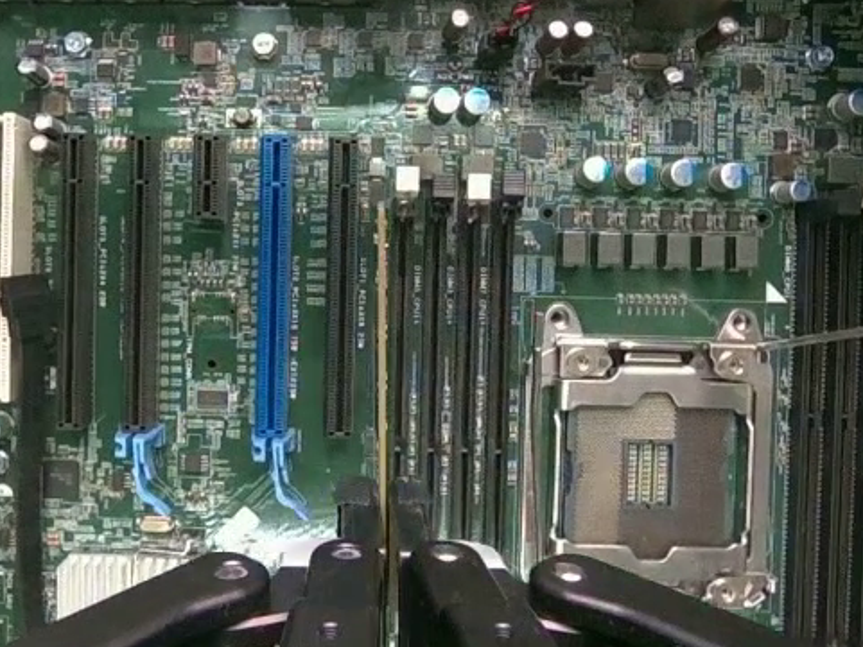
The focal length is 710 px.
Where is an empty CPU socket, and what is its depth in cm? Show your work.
Pixel: (652, 456)
Edge pixels: (556, 449), (769, 451)
Apparent size = sqrt((769 - 556)**2 + (451 - 449)**2) = 213 px
True size ~ 6.7 cm
Depth = focal length * true size / apparent size = 710 * 6.7 / 213 = 22.3 cm
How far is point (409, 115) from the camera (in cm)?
21.9
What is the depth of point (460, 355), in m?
0.217
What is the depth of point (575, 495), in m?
0.217
